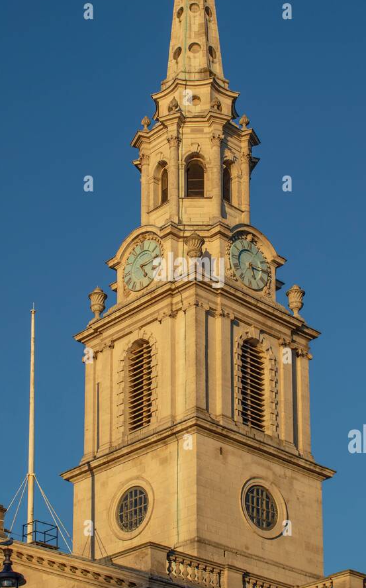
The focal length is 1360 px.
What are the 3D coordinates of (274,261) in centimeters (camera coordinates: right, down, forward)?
(412, -144, 6109)

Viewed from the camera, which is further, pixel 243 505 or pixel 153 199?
pixel 153 199

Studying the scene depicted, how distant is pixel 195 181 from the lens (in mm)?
62339

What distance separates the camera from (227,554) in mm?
51192

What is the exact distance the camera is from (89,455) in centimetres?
5742

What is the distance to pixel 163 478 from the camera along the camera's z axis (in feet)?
174

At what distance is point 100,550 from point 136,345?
886 centimetres

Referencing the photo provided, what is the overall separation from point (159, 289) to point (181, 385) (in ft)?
15.0

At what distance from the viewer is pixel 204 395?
54.3 m

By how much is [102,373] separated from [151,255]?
5.53 meters

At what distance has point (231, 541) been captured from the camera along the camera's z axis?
5188 centimetres

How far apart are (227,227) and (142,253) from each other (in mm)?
3988

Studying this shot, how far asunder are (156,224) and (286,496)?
545 inches

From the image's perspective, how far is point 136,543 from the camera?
5314 cm

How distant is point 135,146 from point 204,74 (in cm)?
489

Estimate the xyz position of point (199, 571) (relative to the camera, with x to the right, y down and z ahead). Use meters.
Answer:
(0.54, 9.09, 44.70)

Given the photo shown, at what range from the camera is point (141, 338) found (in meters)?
57.7

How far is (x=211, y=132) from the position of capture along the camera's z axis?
62.9 m

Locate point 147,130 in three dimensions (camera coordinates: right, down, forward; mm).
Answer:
(-1650, -7677, 64237)
